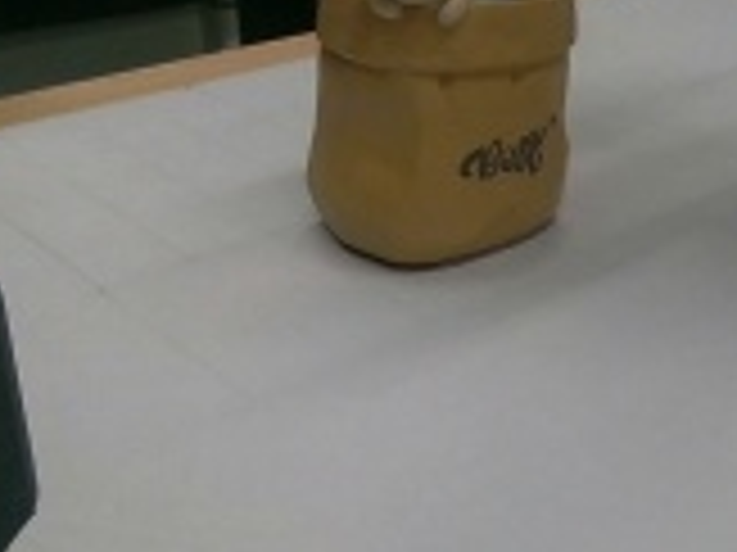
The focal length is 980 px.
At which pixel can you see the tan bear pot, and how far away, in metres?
[440,115], 0.282 metres

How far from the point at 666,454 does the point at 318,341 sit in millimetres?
99

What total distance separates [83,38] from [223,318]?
5.324 feet

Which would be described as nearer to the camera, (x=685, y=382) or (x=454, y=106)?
(x=685, y=382)

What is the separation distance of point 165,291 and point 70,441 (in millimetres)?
73

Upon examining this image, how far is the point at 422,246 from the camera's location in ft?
0.976

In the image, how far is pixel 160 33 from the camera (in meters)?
1.853

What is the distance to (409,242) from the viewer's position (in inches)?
11.70

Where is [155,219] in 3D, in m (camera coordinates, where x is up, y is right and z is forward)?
(0.018, -0.071, 0.342)

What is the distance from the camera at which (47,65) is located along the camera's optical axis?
1.766m

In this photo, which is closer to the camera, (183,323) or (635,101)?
(183,323)

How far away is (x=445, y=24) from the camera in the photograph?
10.69 inches

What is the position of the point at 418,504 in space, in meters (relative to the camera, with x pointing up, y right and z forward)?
(-0.050, 0.011, 0.209)

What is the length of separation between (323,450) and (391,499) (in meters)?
0.024

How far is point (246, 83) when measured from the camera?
18.59 inches

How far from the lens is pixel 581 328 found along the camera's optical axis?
0.273m

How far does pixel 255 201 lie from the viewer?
0.354 metres

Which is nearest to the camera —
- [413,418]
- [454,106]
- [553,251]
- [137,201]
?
[413,418]
